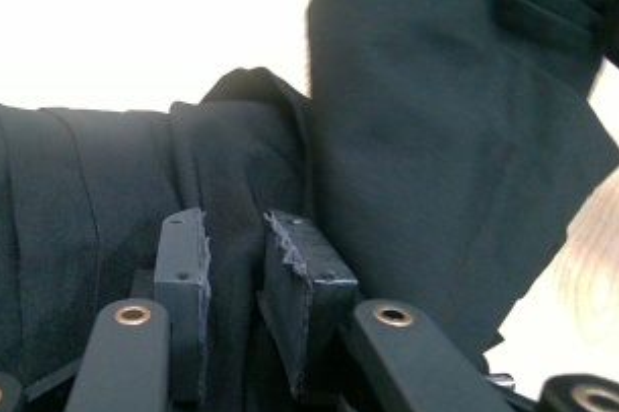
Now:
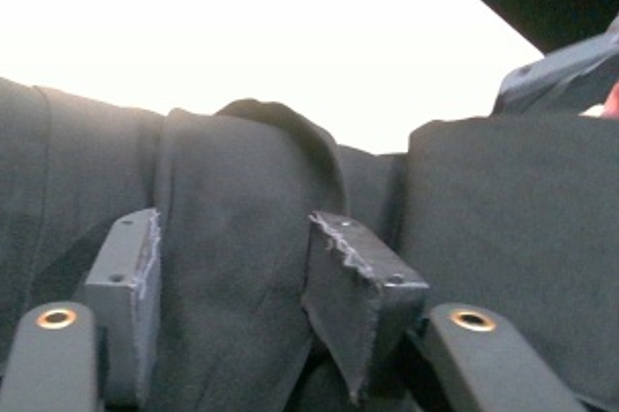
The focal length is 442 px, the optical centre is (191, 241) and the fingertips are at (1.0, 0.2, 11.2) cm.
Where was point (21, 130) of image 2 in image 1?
[54, 160]
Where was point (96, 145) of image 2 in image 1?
[120, 157]
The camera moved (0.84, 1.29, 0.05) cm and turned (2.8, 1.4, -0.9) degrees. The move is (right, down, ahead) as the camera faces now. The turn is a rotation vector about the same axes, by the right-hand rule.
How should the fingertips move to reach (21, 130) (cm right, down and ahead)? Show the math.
Match in image 1: (54, 160)
Lens distortion: small
Without the rotation = (54, 160) rotated by (-2.8, -1.4, 0.9) degrees = (44, 179)
Parallax in y = 179 − 130 = 49 px
Pixels from centre = 179 − 241 = -62 px
Depth = (focal length × move down − pixels from centre × move ahead) ÷ parallax = (442 × 1.29 − (-62) × 0.05) ÷ 49 = (570.18 − (-3.1)) ÷ 49 = 573.28 ÷ 49 = 11.7 cm
Right of the camera = (x − centre x) × depth ÷ focal length = (21 − 191) × 11.7 ÷ 442 = -4.5 cm
Down from the camera = (y − centre y) × depth ÷ focal length = (130 − 241) × 11.7 ÷ 442 = -2.9 cm
Offset = (right, down, depth) − fingertips = (-4.5, -2.9, 11.7) − (1.0, 0.2, 11.2) = (-5.5, -3.1, 0.5) cm
Between the fingers? no
